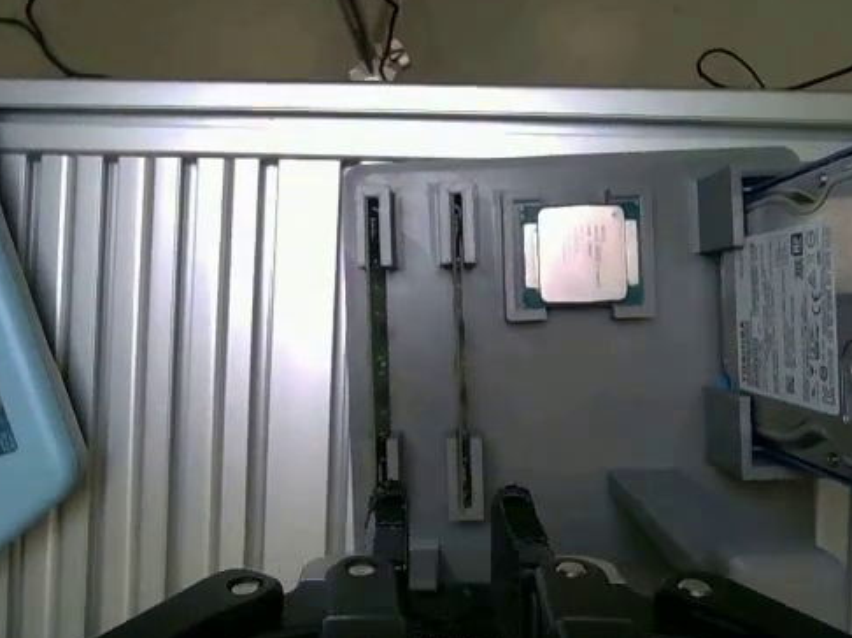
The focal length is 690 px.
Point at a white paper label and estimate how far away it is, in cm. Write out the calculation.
Location: (784, 267)
Edge pixels: (784, 231), (789, 402)
Apparent size = sqrt((789 - 784)**2 + (402 - 231)**2) = 171 px
True size ~ 6.1 cm
Depth = focal length * true size / apparent size = 690 * 6.1 / 171 = 24.6 cm
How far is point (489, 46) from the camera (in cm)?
112.1
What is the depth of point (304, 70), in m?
1.15
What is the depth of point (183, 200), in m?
0.33
